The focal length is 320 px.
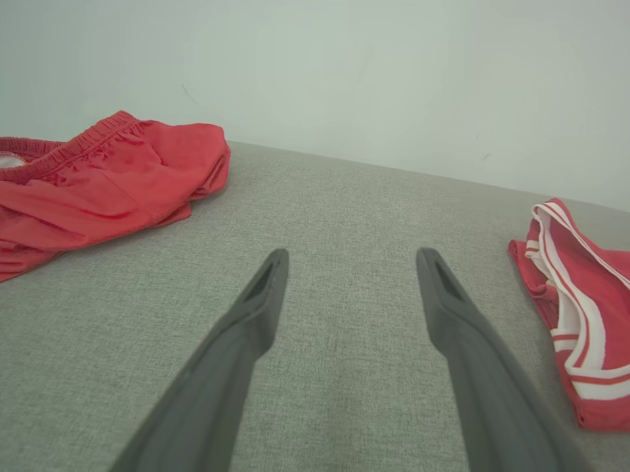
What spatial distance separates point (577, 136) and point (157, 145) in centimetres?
70.8

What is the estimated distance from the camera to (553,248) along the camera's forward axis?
0.250 metres

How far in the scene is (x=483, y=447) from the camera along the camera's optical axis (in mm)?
55

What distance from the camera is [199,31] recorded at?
578 mm

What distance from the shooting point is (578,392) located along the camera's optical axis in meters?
0.160

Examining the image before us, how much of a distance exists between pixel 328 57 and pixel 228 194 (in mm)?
373

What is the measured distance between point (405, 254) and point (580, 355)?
0.145 m

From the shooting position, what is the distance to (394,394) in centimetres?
17.9

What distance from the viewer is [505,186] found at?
2.059ft

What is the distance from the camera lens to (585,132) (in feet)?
1.822

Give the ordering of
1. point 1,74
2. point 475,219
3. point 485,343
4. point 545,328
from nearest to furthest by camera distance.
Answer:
point 485,343, point 545,328, point 475,219, point 1,74

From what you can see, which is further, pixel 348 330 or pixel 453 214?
pixel 453 214

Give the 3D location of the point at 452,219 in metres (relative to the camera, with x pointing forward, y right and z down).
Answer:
(0.338, 0.151, -0.018)

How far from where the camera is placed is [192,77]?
61.6 centimetres

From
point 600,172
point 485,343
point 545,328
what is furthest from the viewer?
point 600,172

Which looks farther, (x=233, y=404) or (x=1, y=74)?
(x=1, y=74)

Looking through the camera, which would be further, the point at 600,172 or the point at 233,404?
the point at 600,172

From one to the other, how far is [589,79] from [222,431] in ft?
2.464

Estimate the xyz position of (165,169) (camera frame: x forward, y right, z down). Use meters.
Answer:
(0.300, -0.133, -0.059)

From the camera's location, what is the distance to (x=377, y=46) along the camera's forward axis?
54.8 centimetres

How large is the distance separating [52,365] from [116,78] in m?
0.625

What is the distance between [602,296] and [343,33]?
54.1cm

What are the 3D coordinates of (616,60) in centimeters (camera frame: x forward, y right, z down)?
(49.5, 52.6, -31.1)
